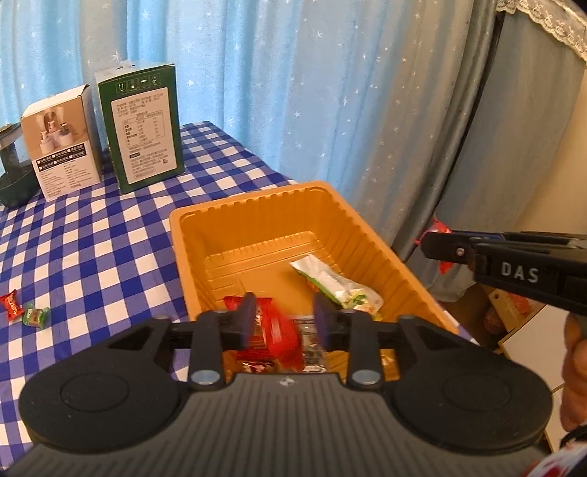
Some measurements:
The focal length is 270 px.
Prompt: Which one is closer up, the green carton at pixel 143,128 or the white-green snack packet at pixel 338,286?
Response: The white-green snack packet is closest.

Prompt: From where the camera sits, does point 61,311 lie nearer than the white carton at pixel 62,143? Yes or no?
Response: yes

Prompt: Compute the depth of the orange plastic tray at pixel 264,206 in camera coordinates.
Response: About 343 mm.

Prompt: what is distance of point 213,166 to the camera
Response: Approximately 503 mm.

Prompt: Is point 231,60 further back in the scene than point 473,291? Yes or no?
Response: no

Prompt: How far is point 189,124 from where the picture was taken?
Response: Approximately 667 mm.

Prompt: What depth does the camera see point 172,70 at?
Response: 346 mm or so.

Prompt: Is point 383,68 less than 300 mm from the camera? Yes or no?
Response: no

